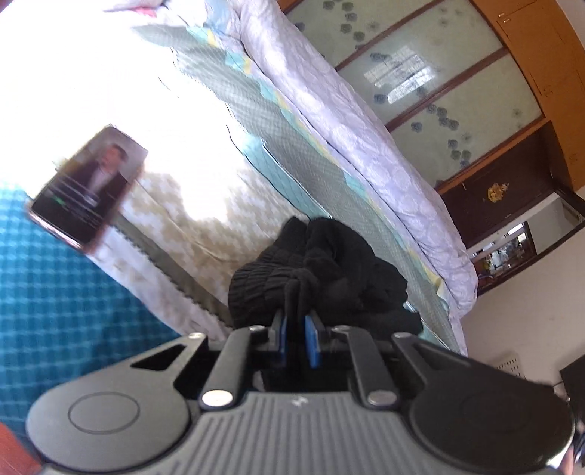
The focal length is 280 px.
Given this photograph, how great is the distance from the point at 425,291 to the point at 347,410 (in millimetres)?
898

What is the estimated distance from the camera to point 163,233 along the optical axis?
9.81 inches

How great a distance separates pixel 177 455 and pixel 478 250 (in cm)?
313.2

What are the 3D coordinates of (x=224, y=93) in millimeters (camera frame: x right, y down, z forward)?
(-137, -289, 494)

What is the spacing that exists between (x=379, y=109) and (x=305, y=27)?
2.932 feet

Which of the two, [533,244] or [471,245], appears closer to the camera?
[533,244]

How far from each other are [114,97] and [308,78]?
84.5 cm

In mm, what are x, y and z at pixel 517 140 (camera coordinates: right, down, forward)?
(1856, -837, 1647)

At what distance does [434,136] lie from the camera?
1889 mm

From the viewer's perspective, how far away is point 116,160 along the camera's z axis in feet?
0.78

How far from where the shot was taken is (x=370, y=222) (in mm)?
748

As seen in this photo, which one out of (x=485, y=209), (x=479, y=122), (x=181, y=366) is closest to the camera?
(x=181, y=366)

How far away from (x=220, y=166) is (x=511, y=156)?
2656 mm

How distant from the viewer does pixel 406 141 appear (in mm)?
1967

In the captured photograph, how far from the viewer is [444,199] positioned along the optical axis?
223.5 centimetres

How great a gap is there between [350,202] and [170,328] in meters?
0.59

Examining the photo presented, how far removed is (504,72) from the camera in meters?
1.38

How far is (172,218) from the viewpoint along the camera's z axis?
26.7cm

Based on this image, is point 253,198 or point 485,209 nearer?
point 253,198

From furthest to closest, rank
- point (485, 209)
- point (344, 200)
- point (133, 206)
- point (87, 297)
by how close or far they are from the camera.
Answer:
1. point (485, 209)
2. point (344, 200)
3. point (133, 206)
4. point (87, 297)

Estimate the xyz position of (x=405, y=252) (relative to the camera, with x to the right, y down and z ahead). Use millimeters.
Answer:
(369, 49, 862)

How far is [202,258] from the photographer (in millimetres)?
271

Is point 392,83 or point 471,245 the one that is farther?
point 471,245
